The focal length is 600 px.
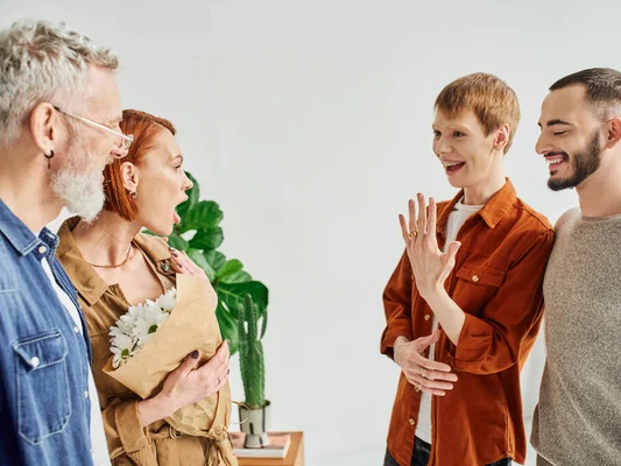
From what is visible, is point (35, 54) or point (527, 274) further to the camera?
point (527, 274)

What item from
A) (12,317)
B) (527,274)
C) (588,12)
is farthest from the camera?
(588,12)

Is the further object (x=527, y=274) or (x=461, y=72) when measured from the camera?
(x=461, y=72)

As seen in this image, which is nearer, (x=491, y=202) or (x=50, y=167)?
(x=50, y=167)

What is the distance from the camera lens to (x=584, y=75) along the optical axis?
1526 mm

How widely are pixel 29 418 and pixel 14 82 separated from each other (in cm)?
58

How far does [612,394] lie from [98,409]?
118 cm

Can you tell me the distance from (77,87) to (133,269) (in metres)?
0.61

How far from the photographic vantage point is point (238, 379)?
363cm

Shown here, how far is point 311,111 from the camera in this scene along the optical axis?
11.4ft

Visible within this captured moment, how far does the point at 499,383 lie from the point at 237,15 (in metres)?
2.57

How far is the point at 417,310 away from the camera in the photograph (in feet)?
6.10

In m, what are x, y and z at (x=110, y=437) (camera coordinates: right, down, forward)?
(-0.46, 0.47, 1.39)

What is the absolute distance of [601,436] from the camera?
4.68ft

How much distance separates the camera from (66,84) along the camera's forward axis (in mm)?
1093

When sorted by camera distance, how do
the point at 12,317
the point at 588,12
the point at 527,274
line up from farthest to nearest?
the point at 588,12 > the point at 527,274 > the point at 12,317

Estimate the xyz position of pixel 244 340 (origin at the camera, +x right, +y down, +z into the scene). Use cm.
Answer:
(-25, 41, 230)

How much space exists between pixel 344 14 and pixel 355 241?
1.30 metres

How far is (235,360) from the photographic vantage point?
364 cm

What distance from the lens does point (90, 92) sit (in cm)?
113

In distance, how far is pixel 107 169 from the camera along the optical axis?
1.51 meters

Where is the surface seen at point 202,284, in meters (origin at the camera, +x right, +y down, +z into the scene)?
(-0.27, 0.13, 1.47)

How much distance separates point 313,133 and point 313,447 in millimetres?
1887
